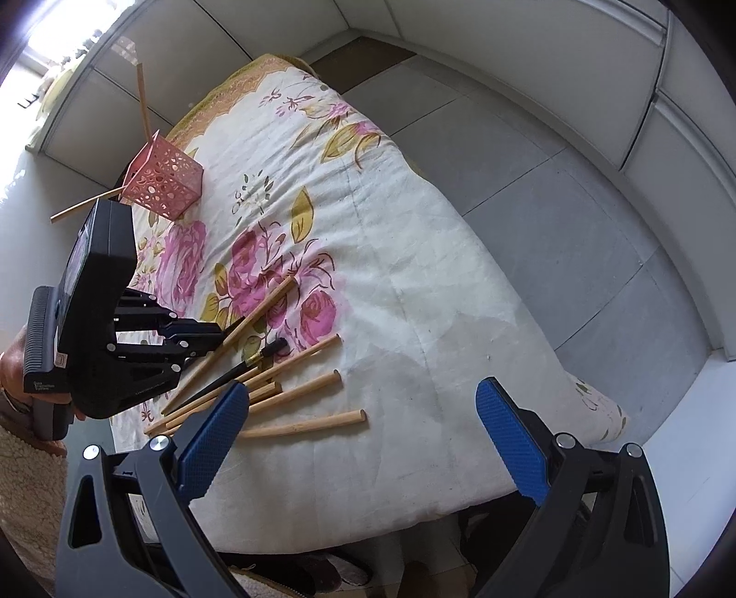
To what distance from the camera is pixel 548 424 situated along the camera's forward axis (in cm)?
12.5

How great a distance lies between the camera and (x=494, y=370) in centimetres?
14.5

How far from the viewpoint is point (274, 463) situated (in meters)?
0.186

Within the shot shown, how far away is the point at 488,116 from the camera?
1.731 ft

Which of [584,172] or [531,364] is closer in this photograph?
[531,364]

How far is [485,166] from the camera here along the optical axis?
506 millimetres

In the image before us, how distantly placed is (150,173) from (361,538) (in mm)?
427

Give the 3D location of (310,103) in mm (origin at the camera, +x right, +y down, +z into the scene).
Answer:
(-64, -247, 281)

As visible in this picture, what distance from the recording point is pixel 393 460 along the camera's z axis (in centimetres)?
15.5

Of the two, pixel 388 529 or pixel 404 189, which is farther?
pixel 404 189

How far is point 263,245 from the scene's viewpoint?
0.789ft

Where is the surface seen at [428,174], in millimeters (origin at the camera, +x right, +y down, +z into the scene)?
(139, -278, 552)

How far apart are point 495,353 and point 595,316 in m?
0.400

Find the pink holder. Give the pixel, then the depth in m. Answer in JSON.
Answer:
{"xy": [163, 182], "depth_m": 0.269}

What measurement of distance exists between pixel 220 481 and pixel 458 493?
0.209 metres

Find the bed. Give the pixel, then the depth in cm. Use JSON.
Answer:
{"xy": [414, 285], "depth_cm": 17.5}

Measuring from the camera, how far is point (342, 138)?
235 millimetres

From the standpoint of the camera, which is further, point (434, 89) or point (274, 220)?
point (434, 89)

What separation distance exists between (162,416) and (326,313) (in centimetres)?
25.4
